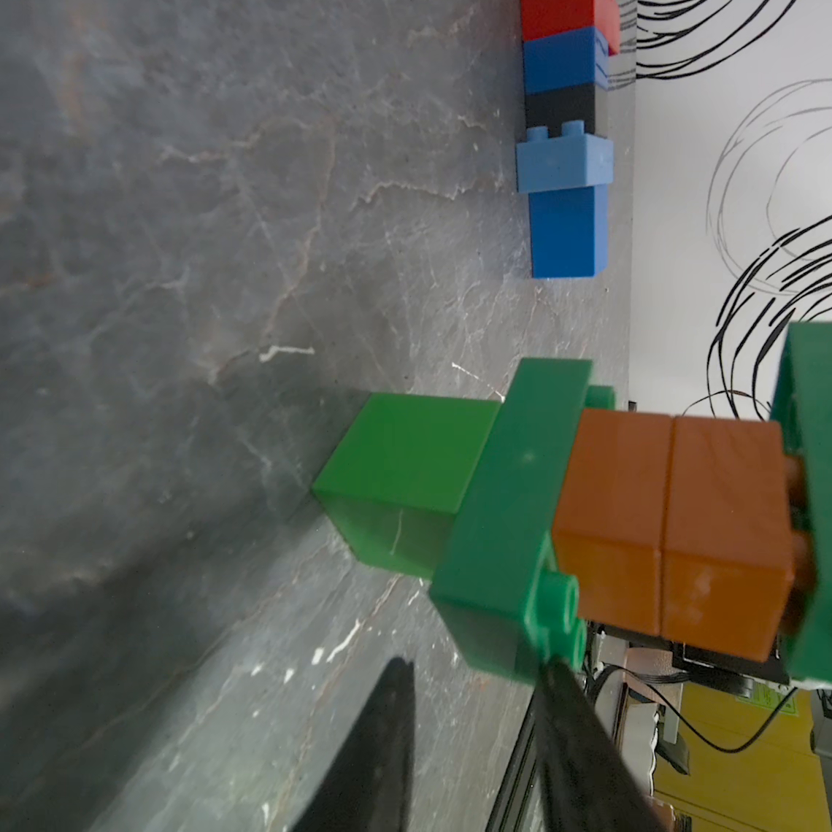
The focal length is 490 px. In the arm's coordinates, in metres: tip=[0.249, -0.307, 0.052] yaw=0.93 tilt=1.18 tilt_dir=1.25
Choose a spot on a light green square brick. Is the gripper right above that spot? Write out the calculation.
Light green square brick: pixel (407, 464)
Spot straight below the gripper: (472, 676)
Gap right in the picture ≈ 0.014 m (measured in the arm's xy plane; from this camera angle, the point appears left of the landing spot)
Gap up in the picture ≈ 0.033 m
Picture right, in the arm's axes = (cos(yaw), sin(yaw)) = (cos(0.93), sin(0.93)) = (0.598, 0.802)
Picture up, in the arm's axes = (-sin(yaw), cos(yaw)) = (-0.802, 0.598)
Move = gap right · picture right + gap up · picture up = 0.014 · (0.598, 0.802) + 0.033 · (-0.802, 0.598) = (-0.018, 0.031) m
Goal = tip + move = (0.249, -0.307) + (-0.018, 0.031) = (0.231, -0.276) m
Length of the move = √((-0.018)² + 0.031²) = 0.036 m
Lined up (within 0.02 m)? 0.036 ≥ 0.02, so no
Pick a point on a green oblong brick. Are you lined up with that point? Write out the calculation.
Green oblong brick: pixel (504, 517)
Spot straight below the gripper: (472, 676)
Gap right in the picture ≈ 0.006 m
Gap up in the picture ≈ 0.028 m
Picture right, in the arm's axes = (cos(yaw), sin(yaw)) = (cos(0.93), sin(0.93)) = (0.598, 0.802)
Picture up, in the arm's axes = (-sin(yaw), cos(yaw)) = (-0.802, 0.598)
Move = gap right · picture right + gap up · picture up = 0.006 · (0.598, 0.802) + 0.028 · (-0.802, 0.598) = (-0.019, 0.022) m
Goal = tip + move = (0.249, -0.307) + (-0.019, 0.022) = (0.230, -0.285) m
Length of the move = √((-0.019)² + 0.022²) = 0.029 m
Lined up (within 0.02 m)? 0.029 ≥ 0.02, so no
